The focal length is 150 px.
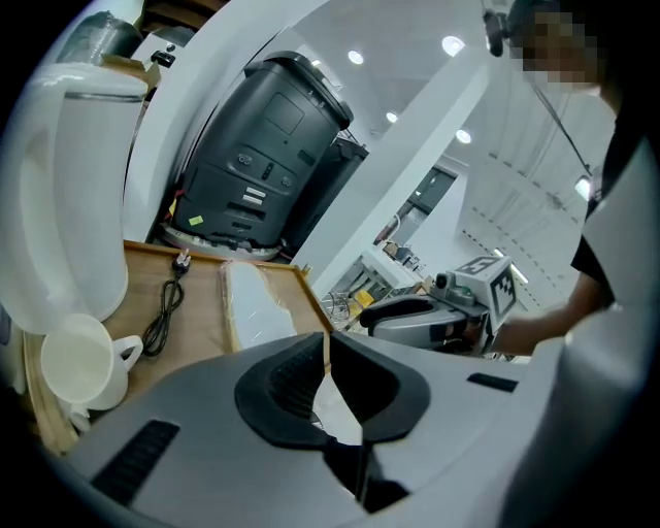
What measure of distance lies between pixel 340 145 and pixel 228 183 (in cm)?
78.1

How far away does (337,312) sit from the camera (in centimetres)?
129.8

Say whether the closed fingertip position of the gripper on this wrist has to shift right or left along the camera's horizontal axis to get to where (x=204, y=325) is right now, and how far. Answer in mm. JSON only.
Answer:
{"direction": "left", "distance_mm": 200}

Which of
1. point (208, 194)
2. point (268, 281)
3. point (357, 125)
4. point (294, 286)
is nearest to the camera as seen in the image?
point (268, 281)

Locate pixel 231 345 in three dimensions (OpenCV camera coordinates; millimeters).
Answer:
(-150, 132, 200)

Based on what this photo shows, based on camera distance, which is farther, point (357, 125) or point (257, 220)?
point (357, 125)

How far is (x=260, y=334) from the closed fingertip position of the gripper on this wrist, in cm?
16.4

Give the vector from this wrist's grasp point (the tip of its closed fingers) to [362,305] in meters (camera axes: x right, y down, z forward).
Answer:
(0.340, 0.411, 1.438)

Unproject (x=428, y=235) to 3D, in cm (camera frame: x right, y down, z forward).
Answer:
(291.1, -73.6, 405.8)

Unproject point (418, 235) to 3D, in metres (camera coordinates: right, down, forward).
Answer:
(2.664, -0.751, 4.230)

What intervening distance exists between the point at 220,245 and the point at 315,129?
0.711 m

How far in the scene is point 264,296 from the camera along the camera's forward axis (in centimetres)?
28.1

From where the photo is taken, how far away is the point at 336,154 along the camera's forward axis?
3.090 feet

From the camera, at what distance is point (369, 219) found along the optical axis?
697 mm

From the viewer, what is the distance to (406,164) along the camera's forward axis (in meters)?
0.583

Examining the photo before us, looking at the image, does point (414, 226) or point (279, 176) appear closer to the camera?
point (279, 176)

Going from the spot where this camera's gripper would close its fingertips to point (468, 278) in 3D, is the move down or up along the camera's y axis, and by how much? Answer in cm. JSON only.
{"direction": "up", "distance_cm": 3.1}

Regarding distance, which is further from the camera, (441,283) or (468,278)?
(441,283)

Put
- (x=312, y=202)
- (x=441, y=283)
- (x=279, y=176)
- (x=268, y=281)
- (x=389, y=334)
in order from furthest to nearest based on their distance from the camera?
1. (x=312, y=202)
2. (x=279, y=176)
3. (x=268, y=281)
4. (x=441, y=283)
5. (x=389, y=334)

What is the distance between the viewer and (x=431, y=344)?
12.7cm

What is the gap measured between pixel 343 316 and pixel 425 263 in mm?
3812

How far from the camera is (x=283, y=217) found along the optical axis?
2.749 feet

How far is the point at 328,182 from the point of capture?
98.6 cm

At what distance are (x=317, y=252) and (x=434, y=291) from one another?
684 millimetres

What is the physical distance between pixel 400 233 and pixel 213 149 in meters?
5.137

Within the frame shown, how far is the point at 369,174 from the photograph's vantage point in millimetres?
696

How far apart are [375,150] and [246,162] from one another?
62.2cm
